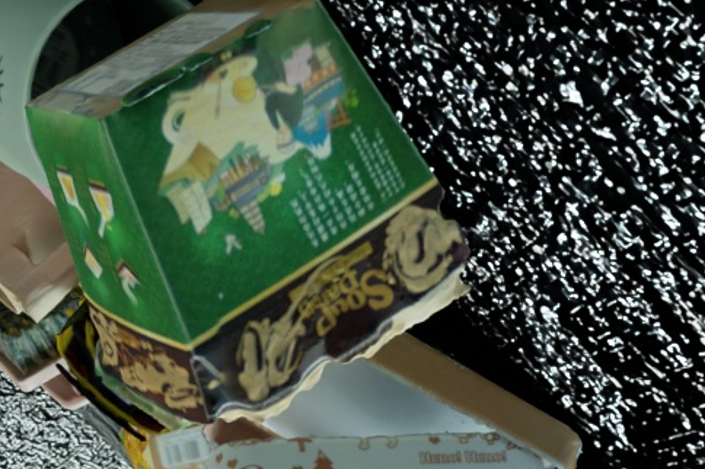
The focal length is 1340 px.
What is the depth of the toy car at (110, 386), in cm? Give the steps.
Edge pixels: (82, 299), (192, 424)
Physical size ≈ 7.9 cm
Size in pixels = √((192 − 82)² + (424 − 299)²) = 167 px
Distance = focal length × physical size / size in pixels = 1340 × 7.9 / 167 = 63.4 cm
